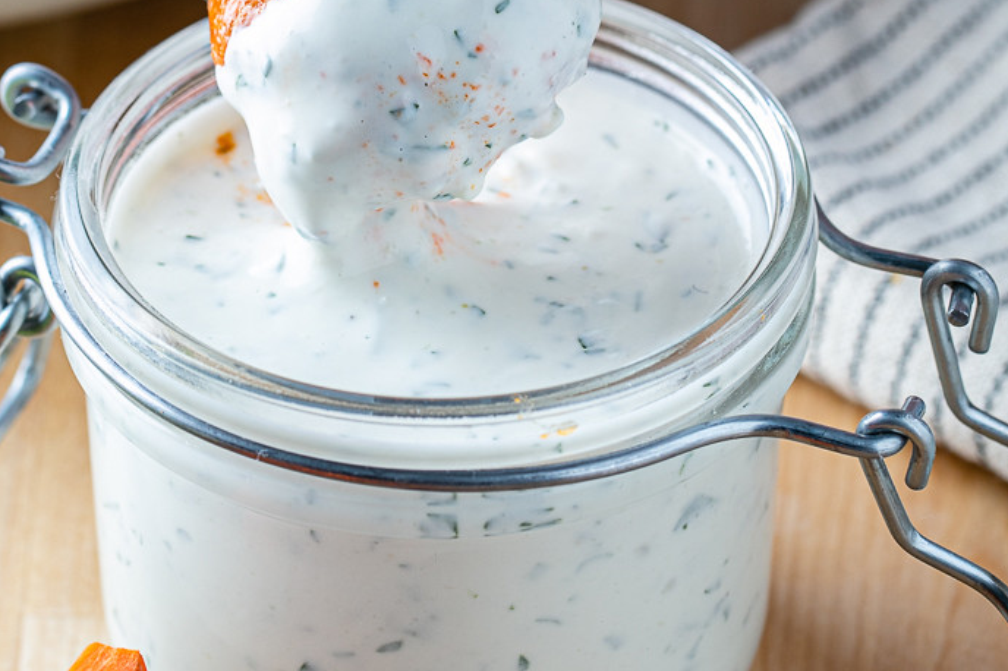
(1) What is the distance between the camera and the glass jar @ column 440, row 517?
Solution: 13.8in
